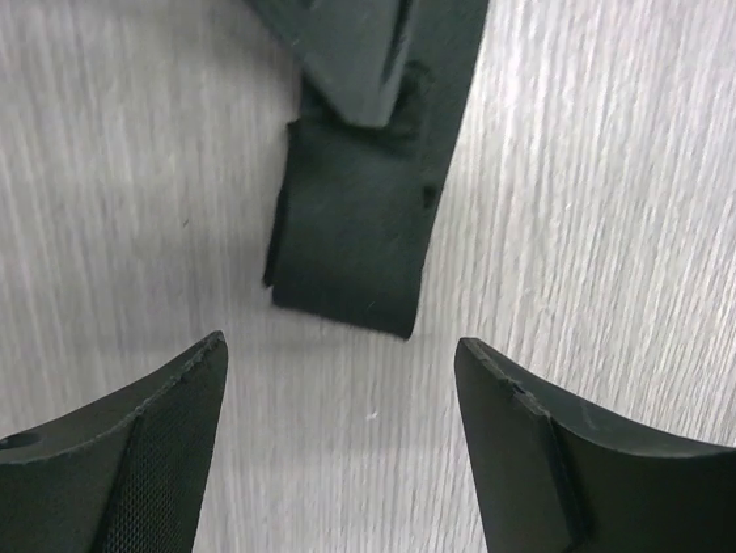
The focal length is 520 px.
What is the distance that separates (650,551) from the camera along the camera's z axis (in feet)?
0.20

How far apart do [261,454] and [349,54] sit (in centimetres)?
13.5

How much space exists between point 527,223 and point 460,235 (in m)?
0.02

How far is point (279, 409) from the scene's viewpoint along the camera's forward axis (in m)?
0.18

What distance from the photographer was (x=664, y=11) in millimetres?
149

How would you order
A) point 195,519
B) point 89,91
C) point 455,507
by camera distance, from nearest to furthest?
point 195,519
point 89,91
point 455,507

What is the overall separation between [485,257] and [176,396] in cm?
10.5

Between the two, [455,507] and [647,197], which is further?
[455,507]

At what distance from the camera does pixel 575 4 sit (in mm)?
146

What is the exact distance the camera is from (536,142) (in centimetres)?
15.7

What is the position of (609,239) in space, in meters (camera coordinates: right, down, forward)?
(0.079, -0.012, 0.169)

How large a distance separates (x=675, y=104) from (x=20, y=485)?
183 mm

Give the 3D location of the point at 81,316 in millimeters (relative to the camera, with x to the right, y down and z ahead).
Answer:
(-91, 13, 160)

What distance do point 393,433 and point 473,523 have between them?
0.181ft

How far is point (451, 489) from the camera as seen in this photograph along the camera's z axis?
195 millimetres

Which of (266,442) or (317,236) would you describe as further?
(266,442)

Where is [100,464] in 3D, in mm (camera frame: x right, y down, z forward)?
(-37, 26, 70)

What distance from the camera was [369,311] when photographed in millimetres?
160

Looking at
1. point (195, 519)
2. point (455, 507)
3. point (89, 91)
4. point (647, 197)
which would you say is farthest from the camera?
point (455, 507)

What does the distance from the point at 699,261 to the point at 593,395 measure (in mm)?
58

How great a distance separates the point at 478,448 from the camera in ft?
0.41

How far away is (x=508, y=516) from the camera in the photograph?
0.10 meters

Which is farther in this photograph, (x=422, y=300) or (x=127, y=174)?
(x=422, y=300)
